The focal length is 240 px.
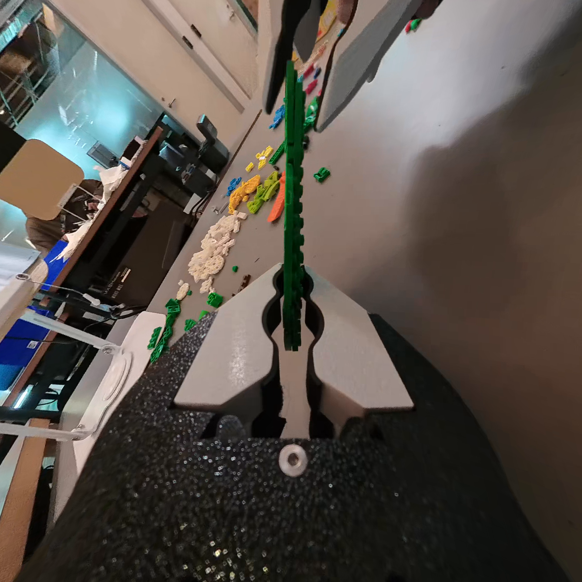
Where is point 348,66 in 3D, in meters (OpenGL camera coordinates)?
(0.024, 0.093, -0.101)

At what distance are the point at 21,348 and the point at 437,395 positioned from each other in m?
1.998

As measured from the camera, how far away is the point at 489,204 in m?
0.131

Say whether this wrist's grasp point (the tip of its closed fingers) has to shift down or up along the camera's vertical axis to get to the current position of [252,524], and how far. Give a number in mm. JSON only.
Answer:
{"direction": "down", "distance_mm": 55}

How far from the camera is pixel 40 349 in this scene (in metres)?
1.284

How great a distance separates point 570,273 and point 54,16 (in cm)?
483.9

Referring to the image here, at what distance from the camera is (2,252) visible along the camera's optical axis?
35.7cm

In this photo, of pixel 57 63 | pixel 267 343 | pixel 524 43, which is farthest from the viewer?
pixel 57 63

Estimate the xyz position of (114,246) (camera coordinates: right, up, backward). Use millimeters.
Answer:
(-1134, 283, -1568)

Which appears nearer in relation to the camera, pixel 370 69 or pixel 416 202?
pixel 370 69

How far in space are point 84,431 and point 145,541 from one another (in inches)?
16.52

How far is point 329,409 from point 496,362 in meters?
0.080

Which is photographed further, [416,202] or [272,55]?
[416,202]

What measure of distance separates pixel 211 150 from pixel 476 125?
0.523 m

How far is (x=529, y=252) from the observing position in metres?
0.111

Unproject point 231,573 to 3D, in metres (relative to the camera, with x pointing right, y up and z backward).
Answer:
(-0.009, -0.043, -0.037)

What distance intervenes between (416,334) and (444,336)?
1.3 cm

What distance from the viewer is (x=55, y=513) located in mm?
322

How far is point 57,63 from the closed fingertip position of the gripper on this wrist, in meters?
4.513

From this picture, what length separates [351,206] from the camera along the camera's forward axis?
206 millimetres

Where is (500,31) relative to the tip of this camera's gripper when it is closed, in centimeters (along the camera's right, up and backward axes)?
(15.6, 17.8, -3.0)

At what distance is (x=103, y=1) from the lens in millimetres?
2893

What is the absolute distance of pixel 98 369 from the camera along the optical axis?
1.640 ft

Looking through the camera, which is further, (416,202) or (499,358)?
(416,202)

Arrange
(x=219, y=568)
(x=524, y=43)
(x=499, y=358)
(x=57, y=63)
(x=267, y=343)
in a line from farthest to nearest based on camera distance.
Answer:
(x=57, y=63)
(x=524, y=43)
(x=499, y=358)
(x=267, y=343)
(x=219, y=568)

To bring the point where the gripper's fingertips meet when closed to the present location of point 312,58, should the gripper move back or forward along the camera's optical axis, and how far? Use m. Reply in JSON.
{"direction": "forward", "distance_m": 0.320}

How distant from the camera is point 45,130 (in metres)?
2.750
